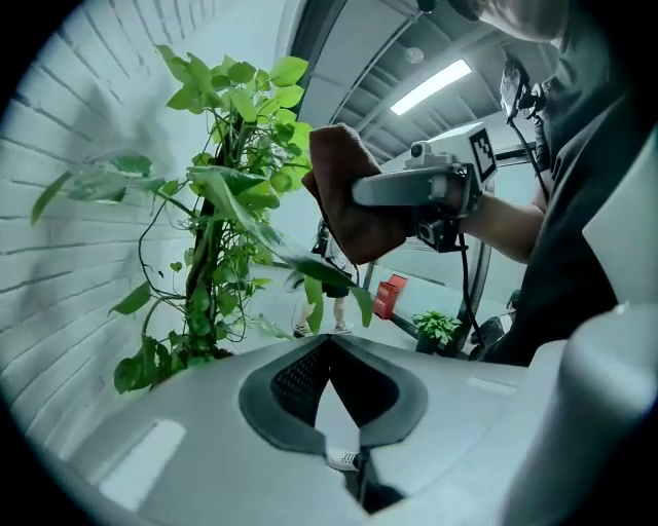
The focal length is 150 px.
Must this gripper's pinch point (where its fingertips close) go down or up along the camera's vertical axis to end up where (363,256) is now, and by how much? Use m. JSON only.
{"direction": "up", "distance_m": 0.056}

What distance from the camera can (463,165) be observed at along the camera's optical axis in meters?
0.118

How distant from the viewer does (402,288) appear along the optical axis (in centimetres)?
236.5

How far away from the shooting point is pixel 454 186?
128 mm

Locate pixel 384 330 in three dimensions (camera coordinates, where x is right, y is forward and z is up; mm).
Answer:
(775, 2024, -1023)

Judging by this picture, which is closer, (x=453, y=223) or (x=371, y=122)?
(x=453, y=223)

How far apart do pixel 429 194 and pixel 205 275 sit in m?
0.538

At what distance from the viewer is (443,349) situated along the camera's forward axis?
1472 mm

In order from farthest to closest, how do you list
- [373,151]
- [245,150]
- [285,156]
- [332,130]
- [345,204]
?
[373,151]
[245,150]
[285,156]
[345,204]
[332,130]

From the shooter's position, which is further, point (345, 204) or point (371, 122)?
point (371, 122)

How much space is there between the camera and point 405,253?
2477mm

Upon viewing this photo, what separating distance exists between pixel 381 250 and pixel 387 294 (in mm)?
2377

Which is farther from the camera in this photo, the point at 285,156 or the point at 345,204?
the point at 285,156

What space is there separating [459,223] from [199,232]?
1.932ft

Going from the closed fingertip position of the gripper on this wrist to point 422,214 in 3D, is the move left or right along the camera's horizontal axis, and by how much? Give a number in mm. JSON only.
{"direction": "right", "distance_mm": 104}

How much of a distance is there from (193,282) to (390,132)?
3.422 meters

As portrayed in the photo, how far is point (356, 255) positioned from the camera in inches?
6.45

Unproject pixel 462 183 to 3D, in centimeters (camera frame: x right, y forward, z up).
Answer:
(13.8, 12.2, 7.8)

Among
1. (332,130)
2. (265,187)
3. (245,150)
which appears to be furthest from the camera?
(245,150)

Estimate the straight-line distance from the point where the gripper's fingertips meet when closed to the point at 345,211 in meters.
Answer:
0.105

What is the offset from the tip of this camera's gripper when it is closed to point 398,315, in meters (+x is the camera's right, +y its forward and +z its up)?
(1.116, 2.214, -0.885)

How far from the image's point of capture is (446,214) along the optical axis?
14.8 cm

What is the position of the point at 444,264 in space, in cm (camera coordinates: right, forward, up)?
(154.6, 180.4, -8.0)

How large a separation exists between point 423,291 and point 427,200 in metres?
2.335

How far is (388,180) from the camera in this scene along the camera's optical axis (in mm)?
124

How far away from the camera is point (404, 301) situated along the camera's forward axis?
7.475 ft

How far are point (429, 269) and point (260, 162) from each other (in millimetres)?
2353
